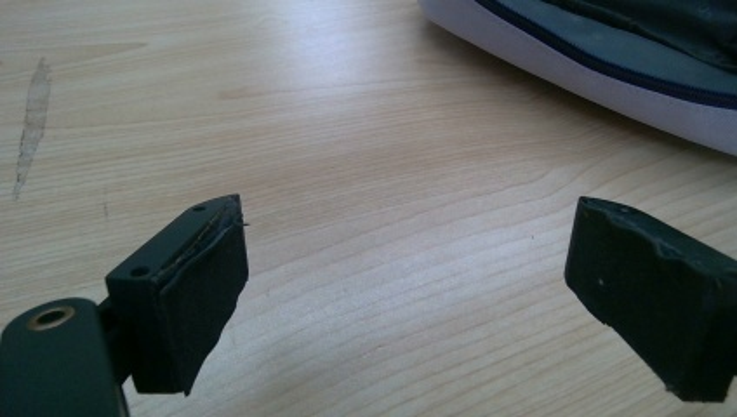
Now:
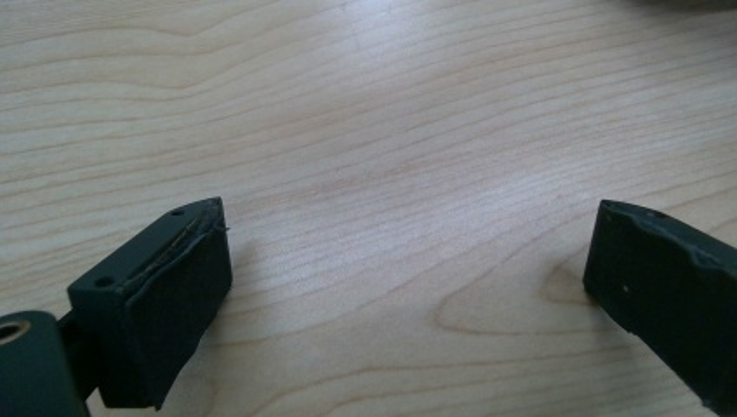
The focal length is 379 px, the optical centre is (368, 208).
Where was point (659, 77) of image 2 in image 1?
[502, 364]
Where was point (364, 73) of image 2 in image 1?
[234, 378]
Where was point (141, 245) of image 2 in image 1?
on the gripper
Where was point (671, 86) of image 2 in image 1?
[512, 375]
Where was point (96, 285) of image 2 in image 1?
on the gripper
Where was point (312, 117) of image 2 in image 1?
out of view
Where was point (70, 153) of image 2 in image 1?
out of view
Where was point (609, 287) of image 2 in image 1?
on the gripper
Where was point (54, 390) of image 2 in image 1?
on the gripper
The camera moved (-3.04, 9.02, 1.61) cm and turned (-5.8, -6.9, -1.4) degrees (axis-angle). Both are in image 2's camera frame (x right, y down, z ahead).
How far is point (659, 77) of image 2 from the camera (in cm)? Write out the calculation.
Same point in image 1: (502, 364)
Lens distortion: small
Without the rotation = (502, 364) rotated by (5.8, 6.9, 1.4) degrees = (546, 331)
Shift in y = 331 - 77 = 254 px
Pixels from centre = 331 - 208 = 123 px
Depth = (focal length * move down - pixels from centre * move ahead) / shift = (379 * 9.02 - 123 * 1.61) / 254 = (3418.58 - 198.03) / 254 = 3220.55 / 254 = 12.7 cm
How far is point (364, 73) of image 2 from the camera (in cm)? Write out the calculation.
Same point in image 1: (234, 378)
Lens distortion: small
Without the rotation = (234, 378) rotated by (5.8, 6.9, 1.4) degrees = (284, 326)
Shift in y = 326 - 73 = 253 px
Pixels from centre = 326 - 208 = 118 px
Depth = (focal length * move down - pixels from centre * move ahead) / shift = (379 * 9.02 - 118 * 1.61) / 253 = (3418.58 - 189.98) / 253 = 3228.6 / 253 = 12.8 cm
